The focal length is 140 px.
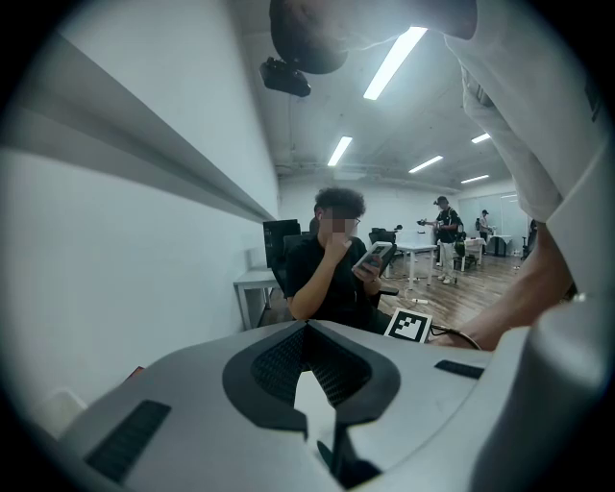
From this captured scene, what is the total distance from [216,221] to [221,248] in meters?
0.213

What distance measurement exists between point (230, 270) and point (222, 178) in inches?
28.62

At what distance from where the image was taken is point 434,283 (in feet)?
7.259

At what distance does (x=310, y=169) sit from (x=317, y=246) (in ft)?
15.380

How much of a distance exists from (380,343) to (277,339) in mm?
59

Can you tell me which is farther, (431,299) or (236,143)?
(431,299)

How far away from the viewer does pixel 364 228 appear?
4.652 meters

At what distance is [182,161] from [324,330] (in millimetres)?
954

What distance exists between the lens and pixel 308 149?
369.5 centimetres

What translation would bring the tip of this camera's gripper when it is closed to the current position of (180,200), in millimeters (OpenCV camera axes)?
(-670, -305, 489)

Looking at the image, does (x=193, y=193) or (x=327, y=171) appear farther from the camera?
(x=327, y=171)

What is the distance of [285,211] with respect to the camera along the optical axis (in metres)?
4.496

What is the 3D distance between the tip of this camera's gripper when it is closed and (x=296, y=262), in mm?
574

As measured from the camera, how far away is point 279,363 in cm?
7.2

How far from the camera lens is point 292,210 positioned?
4.521m

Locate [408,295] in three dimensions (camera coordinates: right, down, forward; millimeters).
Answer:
(1660, 769, 2021)

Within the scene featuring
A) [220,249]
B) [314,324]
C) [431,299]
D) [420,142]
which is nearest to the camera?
[314,324]

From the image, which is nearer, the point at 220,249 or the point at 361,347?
the point at 361,347

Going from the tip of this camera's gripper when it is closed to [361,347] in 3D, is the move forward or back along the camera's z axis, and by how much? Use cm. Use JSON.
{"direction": "back", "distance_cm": 4.4}

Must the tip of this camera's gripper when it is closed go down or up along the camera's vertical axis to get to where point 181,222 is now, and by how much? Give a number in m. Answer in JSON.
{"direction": "up", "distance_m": 0.186}

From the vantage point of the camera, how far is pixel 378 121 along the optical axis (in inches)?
98.79

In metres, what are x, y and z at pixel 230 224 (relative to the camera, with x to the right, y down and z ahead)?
(-0.724, -0.227, 1.274)

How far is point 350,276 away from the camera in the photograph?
2.290ft

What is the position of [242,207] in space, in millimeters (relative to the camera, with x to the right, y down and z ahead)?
(-823, -531, 1742)

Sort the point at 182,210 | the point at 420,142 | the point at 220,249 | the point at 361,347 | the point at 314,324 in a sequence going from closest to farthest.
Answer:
the point at 361,347 < the point at 314,324 < the point at 182,210 < the point at 220,249 < the point at 420,142

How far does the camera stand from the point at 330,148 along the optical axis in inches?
144.92

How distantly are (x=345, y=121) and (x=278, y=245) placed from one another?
10.781ft
